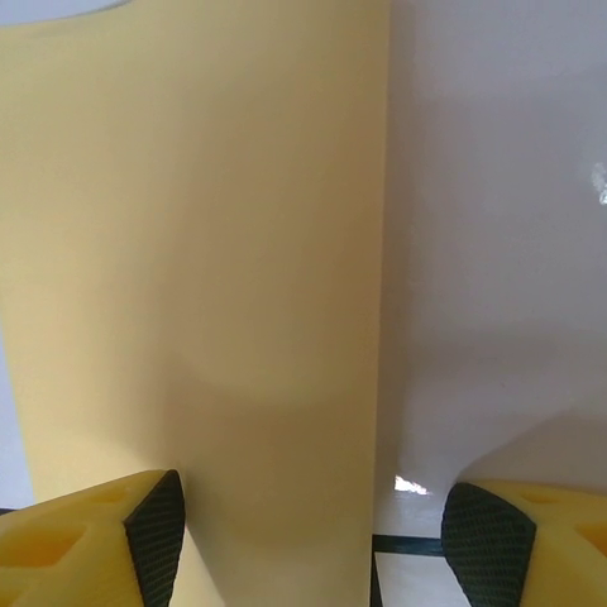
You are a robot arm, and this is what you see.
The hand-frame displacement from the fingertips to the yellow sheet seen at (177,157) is 0.02 m to the left, 0.06 m up and 0.01 m forward.
